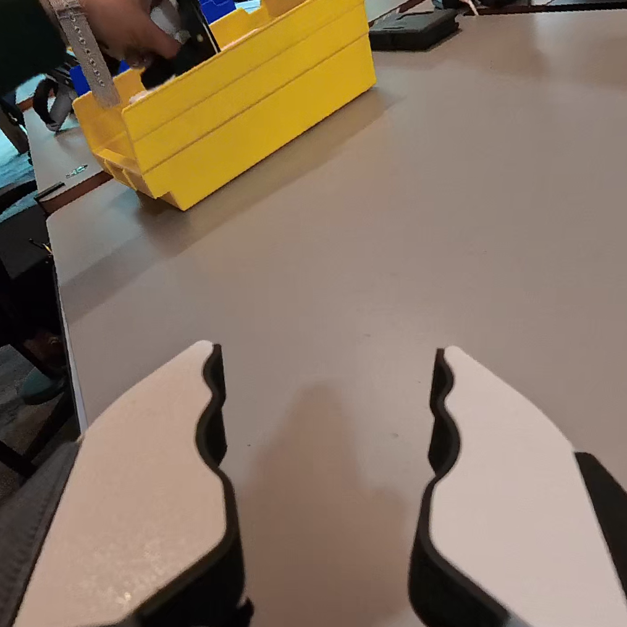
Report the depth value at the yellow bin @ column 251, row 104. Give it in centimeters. ~51.0 centimeters.
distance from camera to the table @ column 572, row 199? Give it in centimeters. ~30.0 centimeters.
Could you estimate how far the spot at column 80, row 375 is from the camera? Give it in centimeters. ~35.5 centimeters.
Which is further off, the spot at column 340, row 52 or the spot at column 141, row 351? The spot at column 340, row 52.
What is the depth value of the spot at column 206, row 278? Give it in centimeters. ~39.5 centimeters.
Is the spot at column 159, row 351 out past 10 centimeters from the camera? Yep.
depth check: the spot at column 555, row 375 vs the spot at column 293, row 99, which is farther The spot at column 293, row 99.
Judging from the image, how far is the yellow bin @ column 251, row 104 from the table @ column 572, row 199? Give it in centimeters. ~32.6 centimeters.
